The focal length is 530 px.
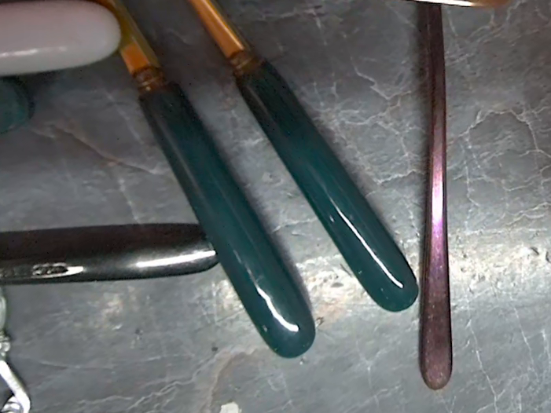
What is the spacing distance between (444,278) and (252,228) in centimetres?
6.5

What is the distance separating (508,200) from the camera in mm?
166

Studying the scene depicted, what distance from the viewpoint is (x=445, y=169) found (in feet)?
0.513

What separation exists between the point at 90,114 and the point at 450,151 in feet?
0.330

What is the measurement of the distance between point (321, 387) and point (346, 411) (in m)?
0.013

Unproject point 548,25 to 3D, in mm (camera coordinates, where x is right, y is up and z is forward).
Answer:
(84, 53, 147)

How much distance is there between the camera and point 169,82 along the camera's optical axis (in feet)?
0.495

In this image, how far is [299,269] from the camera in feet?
0.562

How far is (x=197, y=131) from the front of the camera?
0.482 ft

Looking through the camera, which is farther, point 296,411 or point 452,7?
point 296,411

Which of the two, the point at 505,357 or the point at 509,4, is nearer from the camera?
the point at 509,4

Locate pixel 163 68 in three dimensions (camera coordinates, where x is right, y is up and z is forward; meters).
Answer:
(-0.027, 0.034, 0.151)

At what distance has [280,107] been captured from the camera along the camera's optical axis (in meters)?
0.143

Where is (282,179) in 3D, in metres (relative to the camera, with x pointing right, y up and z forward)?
(0.003, 0.008, 0.162)

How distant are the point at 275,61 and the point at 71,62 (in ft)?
0.156

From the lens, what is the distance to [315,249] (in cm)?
16.9

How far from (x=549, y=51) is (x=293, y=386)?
133 mm

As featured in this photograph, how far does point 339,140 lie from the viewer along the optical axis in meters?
0.158

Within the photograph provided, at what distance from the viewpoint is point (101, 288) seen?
0.171 meters

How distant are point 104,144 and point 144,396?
75mm

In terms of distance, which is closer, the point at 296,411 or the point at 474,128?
the point at 474,128
